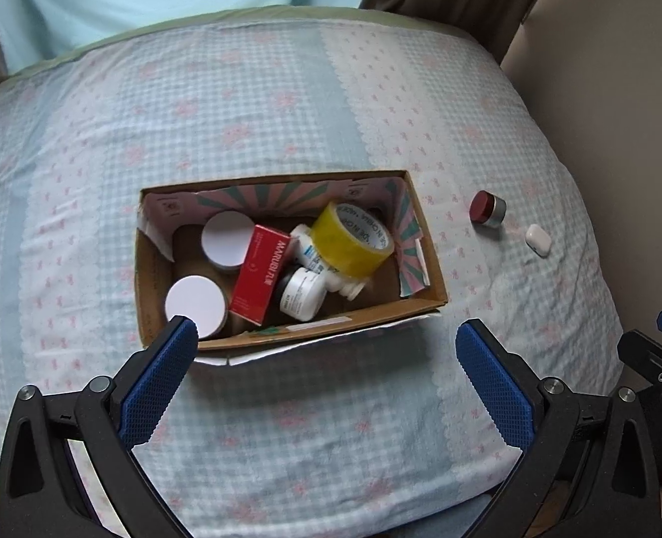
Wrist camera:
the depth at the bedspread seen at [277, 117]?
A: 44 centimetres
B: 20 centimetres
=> A
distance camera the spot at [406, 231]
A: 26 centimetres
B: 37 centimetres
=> B
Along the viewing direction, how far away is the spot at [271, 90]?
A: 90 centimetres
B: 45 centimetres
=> B
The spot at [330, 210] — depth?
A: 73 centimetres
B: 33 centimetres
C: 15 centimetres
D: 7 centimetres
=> B
